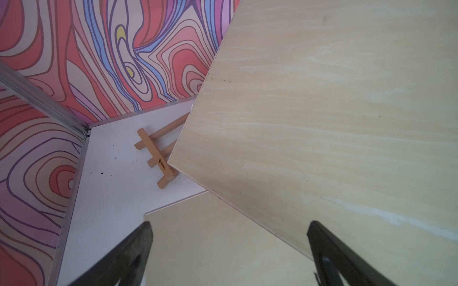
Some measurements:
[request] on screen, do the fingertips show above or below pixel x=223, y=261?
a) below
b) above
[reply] b)
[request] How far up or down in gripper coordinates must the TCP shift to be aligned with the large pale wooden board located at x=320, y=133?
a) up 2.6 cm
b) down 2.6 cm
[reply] a)
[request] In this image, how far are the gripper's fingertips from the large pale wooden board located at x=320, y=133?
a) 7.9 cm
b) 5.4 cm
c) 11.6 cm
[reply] c)
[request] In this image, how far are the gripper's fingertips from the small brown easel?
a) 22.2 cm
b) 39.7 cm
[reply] b)
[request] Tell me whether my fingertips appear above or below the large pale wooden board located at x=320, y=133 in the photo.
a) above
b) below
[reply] b)
